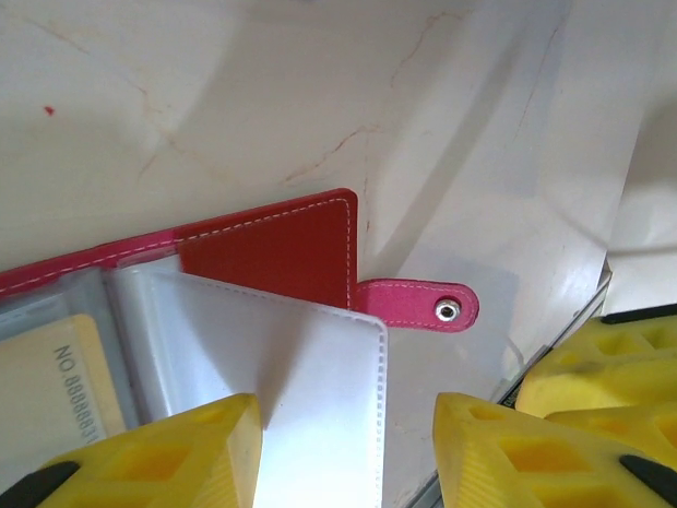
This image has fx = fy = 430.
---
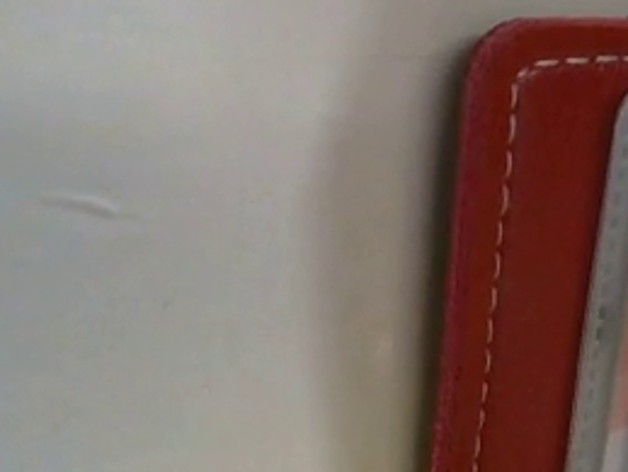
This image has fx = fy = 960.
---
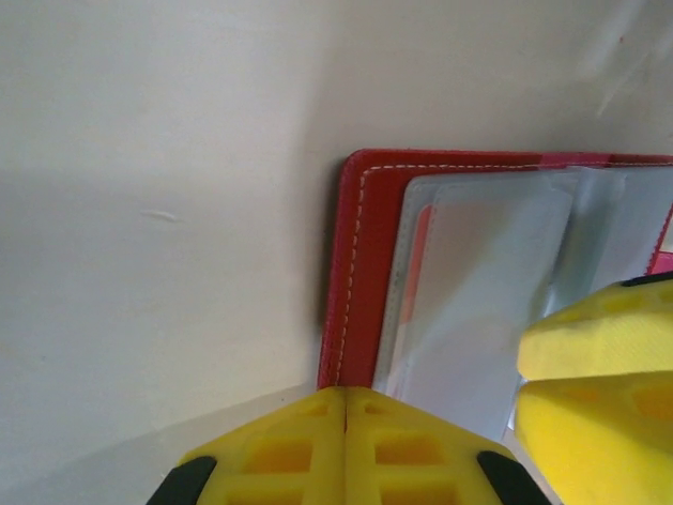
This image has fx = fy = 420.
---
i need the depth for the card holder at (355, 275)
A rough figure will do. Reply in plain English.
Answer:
Estimated at 3 inches.
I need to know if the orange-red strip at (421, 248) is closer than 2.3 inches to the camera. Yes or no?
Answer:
no
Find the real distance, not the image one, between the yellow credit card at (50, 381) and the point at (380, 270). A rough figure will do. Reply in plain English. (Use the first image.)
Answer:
I get 5 inches.
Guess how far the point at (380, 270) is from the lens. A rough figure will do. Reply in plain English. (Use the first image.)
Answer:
7 inches or so.
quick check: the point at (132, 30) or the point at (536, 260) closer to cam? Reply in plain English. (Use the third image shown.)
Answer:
The closer one is the point at (132, 30).
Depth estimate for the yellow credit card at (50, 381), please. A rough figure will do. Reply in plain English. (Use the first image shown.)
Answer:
I'd say 3 inches.
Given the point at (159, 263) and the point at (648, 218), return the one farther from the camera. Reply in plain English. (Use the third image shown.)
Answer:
The point at (648, 218) is further.
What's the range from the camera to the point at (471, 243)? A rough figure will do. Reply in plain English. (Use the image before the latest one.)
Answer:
Approximately 3 inches.
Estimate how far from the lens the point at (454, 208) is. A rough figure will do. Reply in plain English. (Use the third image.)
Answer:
Somewhere near 4 inches.
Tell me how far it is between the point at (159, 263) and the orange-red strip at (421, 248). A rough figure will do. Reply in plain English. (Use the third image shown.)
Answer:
Roughly 2 inches.
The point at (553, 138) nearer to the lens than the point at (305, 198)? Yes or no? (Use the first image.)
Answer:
no
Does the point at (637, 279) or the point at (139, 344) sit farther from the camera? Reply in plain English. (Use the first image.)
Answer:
The point at (637, 279) is more distant.
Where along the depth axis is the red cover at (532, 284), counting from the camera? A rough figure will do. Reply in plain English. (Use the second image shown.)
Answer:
Looks like 3 inches.
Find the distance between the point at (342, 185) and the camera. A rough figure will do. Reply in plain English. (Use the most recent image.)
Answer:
3 inches.
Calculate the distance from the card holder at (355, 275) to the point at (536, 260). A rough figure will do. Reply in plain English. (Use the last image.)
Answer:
Just about 3 inches.
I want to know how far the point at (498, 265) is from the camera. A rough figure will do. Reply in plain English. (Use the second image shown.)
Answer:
That's 3 inches.
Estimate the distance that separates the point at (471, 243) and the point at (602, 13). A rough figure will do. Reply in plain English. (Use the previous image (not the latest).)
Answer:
That's roughly 1 inch.
